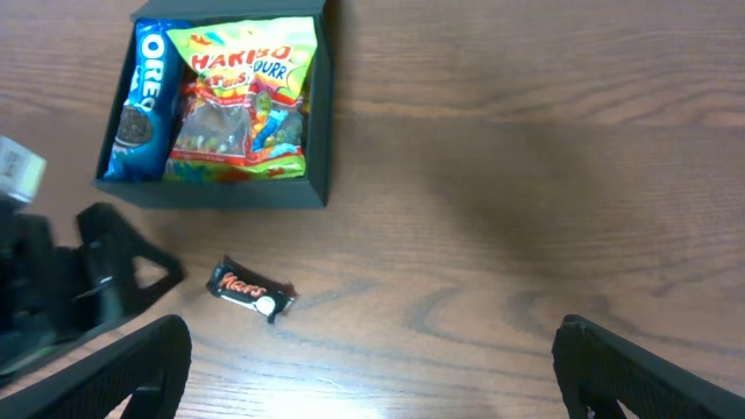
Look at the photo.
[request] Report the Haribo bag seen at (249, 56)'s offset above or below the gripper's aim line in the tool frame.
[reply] up 5.4 cm
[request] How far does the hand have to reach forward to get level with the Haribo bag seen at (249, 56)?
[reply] 30.7 cm
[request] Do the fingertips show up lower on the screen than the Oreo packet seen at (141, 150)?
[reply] yes
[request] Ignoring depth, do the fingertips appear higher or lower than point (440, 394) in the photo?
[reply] higher
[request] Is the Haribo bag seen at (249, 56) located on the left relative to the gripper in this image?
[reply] yes
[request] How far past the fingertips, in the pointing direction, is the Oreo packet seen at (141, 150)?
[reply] 25.0 cm
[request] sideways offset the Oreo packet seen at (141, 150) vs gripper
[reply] left 20.3 cm
